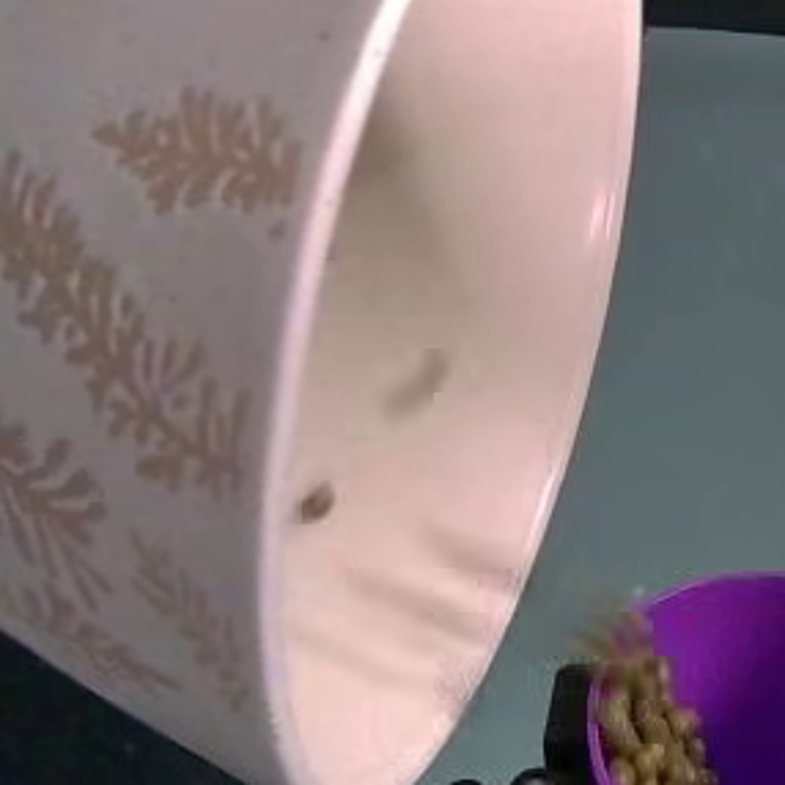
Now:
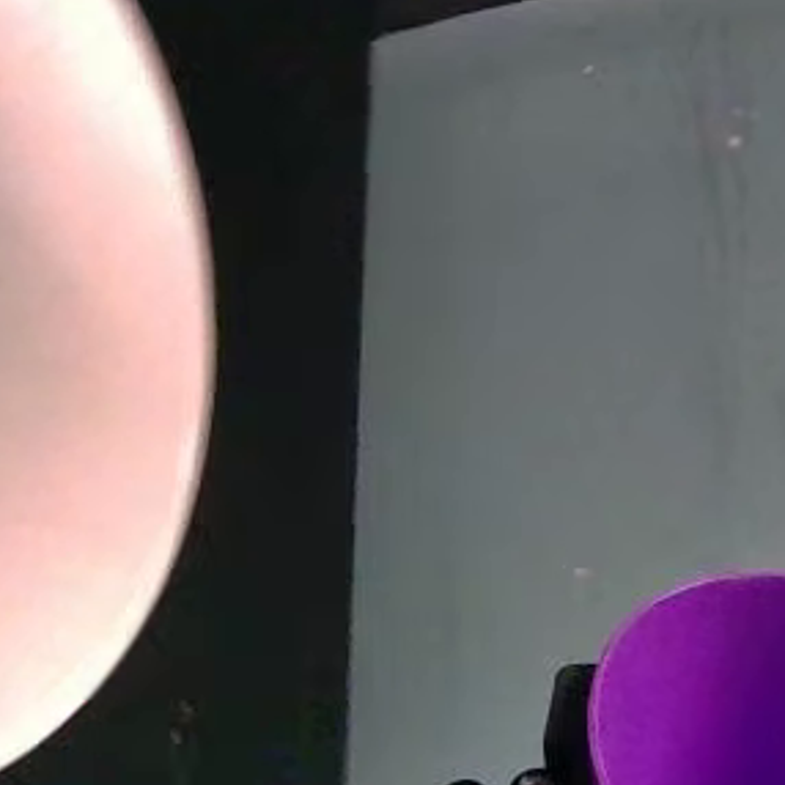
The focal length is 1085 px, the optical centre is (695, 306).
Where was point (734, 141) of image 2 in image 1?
out of view
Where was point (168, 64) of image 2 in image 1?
hidden
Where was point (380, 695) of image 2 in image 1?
hidden
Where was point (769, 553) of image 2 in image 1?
out of view
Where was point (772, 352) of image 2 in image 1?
out of view
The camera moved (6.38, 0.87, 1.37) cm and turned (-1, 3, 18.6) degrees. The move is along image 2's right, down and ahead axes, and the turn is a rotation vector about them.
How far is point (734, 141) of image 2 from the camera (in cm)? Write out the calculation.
Match in image 1: out of view, so can't triangulate
Depth ≈ 84.6 cm
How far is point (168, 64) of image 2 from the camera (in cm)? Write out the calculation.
Match in image 1: hidden, so can't triangulate
Depth ≈ 35.1 cm
